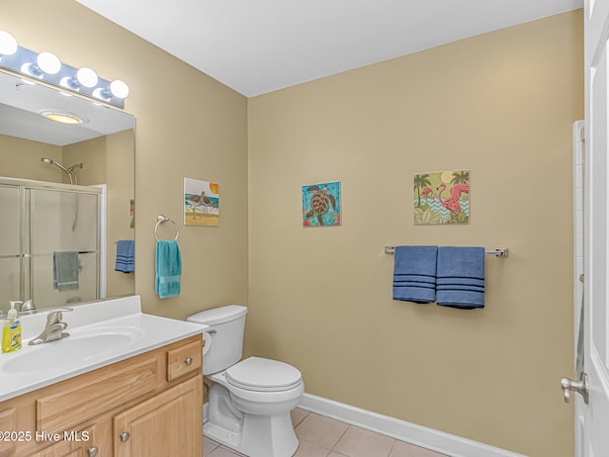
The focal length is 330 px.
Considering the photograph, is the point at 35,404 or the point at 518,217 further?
the point at 518,217

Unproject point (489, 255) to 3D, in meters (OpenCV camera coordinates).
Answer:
(1.07, 0.16, 1.92)

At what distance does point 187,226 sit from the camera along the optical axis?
2.25 m

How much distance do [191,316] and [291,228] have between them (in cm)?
95

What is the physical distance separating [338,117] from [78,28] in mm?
1574

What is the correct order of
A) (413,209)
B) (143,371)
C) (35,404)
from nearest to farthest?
(35,404)
(143,371)
(413,209)

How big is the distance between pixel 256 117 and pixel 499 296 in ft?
7.17

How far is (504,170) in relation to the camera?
1.88 m

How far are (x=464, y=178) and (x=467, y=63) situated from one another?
68 cm

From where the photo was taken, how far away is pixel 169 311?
6.95ft

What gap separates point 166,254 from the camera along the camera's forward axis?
203 cm

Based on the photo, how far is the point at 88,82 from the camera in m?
1.69

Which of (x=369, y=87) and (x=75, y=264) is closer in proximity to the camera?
(x=75, y=264)

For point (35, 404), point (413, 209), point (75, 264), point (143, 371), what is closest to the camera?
point (35, 404)

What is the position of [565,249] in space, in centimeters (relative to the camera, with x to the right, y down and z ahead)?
(137, 11, 174)

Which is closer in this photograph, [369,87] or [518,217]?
[518,217]

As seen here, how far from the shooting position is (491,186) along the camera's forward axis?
1908mm

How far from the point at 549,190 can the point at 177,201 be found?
2.18 meters

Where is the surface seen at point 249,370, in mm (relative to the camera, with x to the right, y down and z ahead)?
(-339, 880, 2073)

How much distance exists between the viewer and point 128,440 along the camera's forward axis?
1300 millimetres

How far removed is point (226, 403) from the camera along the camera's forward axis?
87.1 inches

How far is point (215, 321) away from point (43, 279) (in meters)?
0.93

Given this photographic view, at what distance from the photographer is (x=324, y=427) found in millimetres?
2276
